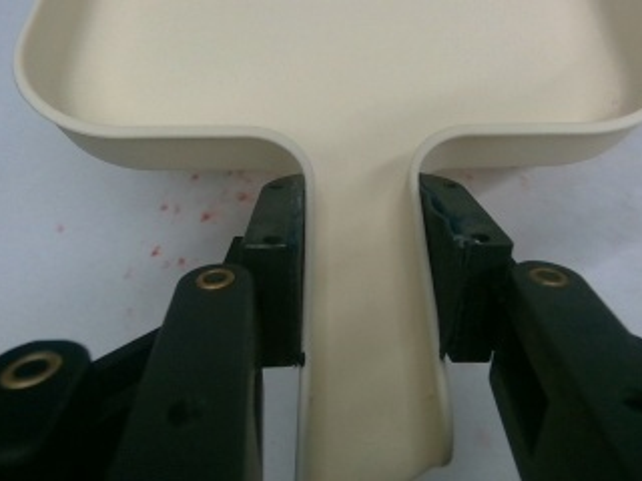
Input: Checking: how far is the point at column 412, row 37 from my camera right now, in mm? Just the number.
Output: 132
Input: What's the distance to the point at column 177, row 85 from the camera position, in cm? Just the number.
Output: 12.5
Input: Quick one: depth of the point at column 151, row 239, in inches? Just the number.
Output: 6.5
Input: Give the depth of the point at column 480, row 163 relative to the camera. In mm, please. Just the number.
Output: 119
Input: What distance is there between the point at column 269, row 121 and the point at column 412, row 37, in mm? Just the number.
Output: 52
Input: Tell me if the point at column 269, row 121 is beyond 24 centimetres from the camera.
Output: No
